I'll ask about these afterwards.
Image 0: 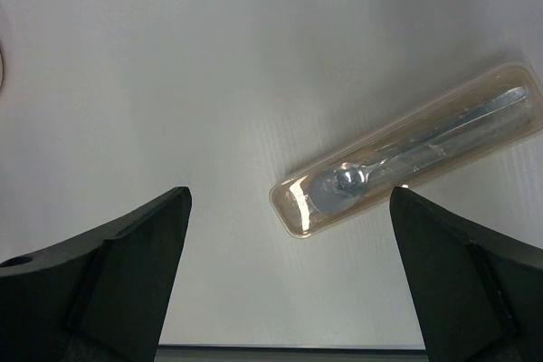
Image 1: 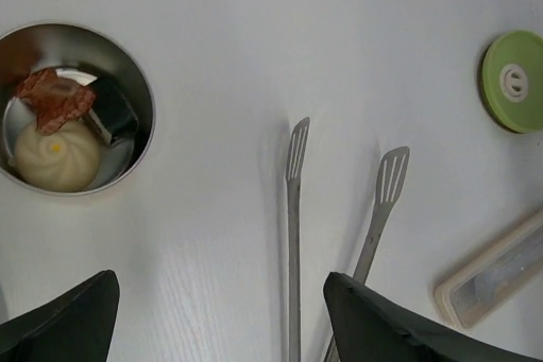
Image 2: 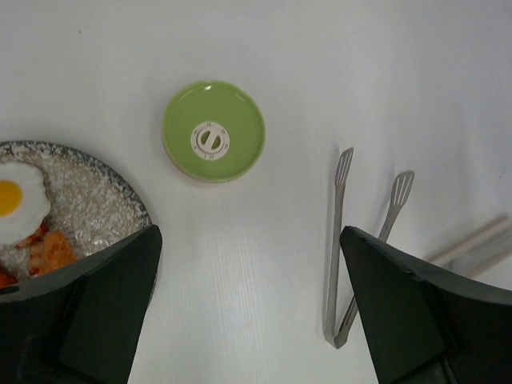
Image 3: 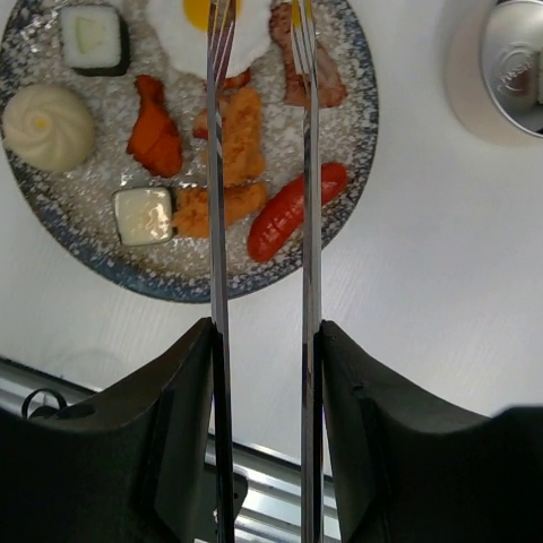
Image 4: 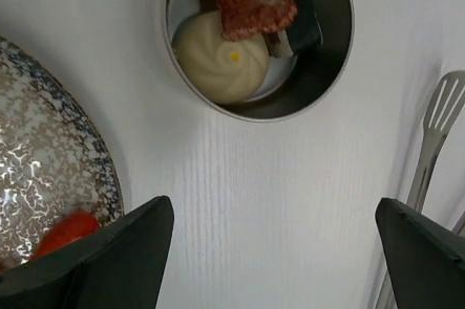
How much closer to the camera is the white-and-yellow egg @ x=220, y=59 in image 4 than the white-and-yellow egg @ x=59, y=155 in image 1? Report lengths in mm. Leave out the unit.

37

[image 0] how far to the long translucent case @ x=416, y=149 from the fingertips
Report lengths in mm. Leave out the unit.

140

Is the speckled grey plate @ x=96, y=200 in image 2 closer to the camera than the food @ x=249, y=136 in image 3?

No.

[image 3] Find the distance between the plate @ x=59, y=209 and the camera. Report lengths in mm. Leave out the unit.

334

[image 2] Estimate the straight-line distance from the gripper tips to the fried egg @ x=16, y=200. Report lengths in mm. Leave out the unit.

303

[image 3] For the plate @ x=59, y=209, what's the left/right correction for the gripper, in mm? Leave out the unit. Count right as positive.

-164

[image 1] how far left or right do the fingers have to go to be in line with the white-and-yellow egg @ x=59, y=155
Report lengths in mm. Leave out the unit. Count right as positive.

-116

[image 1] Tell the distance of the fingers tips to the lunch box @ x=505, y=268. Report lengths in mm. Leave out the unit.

404

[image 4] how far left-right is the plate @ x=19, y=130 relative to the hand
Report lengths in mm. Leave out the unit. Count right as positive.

-155

